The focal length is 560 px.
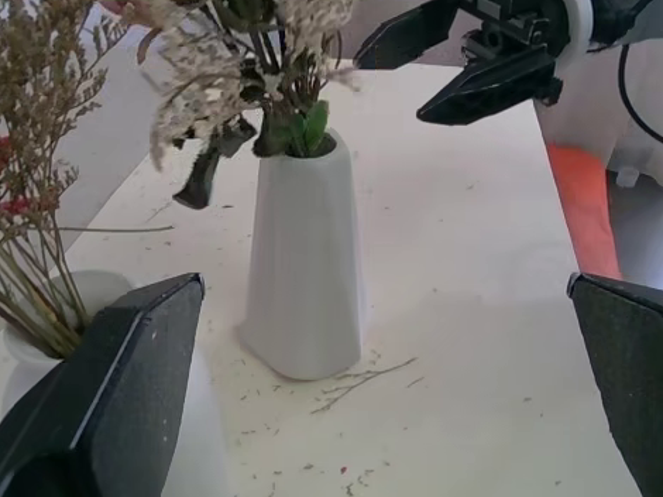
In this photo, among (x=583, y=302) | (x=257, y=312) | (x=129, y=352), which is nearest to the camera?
(x=129, y=352)

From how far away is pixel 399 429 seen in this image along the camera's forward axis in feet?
1.023

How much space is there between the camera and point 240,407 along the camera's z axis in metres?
0.323

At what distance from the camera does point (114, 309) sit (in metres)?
0.079

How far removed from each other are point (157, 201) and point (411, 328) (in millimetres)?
253

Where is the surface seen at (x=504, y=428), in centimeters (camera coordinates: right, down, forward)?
(9.8, 10.2, 31.3)

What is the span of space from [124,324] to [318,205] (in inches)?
7.87

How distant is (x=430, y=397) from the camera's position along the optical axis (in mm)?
328

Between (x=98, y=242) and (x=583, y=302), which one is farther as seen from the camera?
(x=98, y=242)

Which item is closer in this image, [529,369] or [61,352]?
[61,352]

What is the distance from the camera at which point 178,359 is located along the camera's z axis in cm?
8.9

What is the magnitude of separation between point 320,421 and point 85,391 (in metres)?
0.266

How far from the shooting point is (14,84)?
0.146 meters

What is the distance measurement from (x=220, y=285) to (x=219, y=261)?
1.09 inches

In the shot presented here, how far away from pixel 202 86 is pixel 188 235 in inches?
10.35

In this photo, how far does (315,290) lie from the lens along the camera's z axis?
0.974 ft

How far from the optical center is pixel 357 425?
12.37 inches

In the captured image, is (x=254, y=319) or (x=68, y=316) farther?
(x=254, y=319)

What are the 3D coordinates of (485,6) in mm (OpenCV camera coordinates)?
(83, -130, 298)

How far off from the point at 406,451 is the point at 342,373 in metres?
0.063

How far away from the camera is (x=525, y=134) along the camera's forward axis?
0.581 metres

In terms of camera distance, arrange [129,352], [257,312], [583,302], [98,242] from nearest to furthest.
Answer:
[129,352] < [583,302] < [257,312] < [98,242]

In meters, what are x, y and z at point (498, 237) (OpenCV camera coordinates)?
(0.134, -0.008, 0.447)
